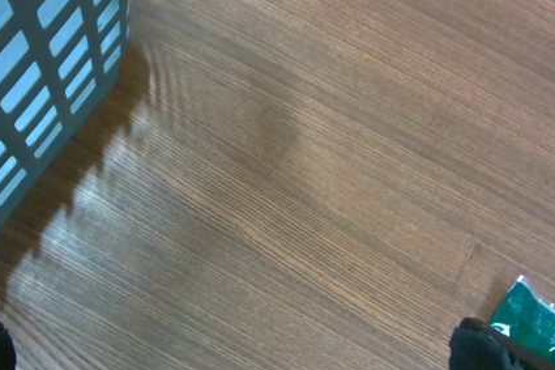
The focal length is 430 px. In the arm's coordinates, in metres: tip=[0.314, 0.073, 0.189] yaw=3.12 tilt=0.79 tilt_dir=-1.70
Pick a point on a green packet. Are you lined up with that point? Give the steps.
Green packet: pixel (528, 318)
Going straight down, the gripper lands at: (198, 340)
Offset right in the picture: about 0.246 m
Offset up in the picture: about 0.017 m
Picture right, in the arm's axes = (cos(yaw), sin(yaw)) = (cos(3.12), sin(3.12)) = (-1.000, 0.022)
Picture up, in the arm's axes = (-sin(yaw), cos(yaw)) = (-0.022, -1.000)
Move = offset right * picture right + offset up * picture up = 0.246 * (-1.000, 0.022) + 0.017 * (-0.022, -1.000) = (-0.246, -0.012) m
New position = tip + move = (0.314, 0.073) + (-0.246, -0.012) = (0.068, 0.061) m
Distance to move = sqrt((-0.246)^2 + (-0.012)^2) = 0.246 m
Lined up (within 0.02 m)? 0.246 >= 0.02, so no
